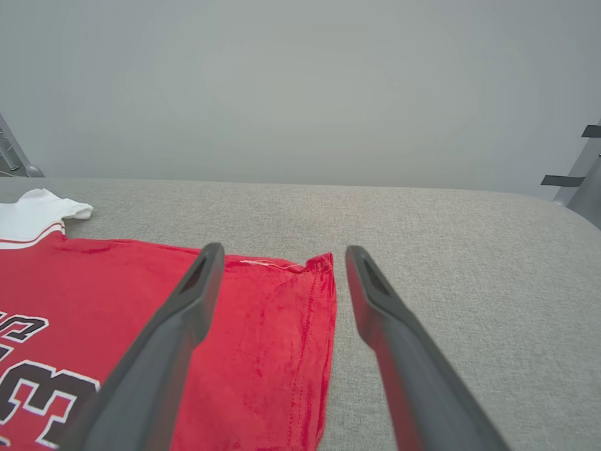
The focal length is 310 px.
Input: How much deeper does the surface at 17,425 sit in the image than the surface at 196,290? Answer in a sentence.
Output: I'd say 9.6 centimeters.
Input: Is it the surface at 571,222 or the surface at 35,288 that's farther from the camera? Tell me briefly.
Output: The surface at 571,222.
Input: What's the camera's distance to the surface at 504,35? Tell me briefly.
Output: Roughly 44.0 centimeters.
Input: Next: the surface at 54,394 or the surface at 398,324, which is closer to the camera? Answer in a sentence.
Output: Pretty sure it's the surface at 398,324.
Input: how far between the surface at 196,290 and the surface at 17,425
Tell me briefly.
Output: About 21.5 centimeters, straight-line.
Input: Next, the distance between the surface at 398,324 and the surface at 571,222. Answer in a sentence.
Output: It's about 41.3 centimeters.
Input: Estimate the real-world distance between the surface at 35,288 and the surface at 54,394. Tell me briefly.
Output: Looks like 11.7 centimeters.
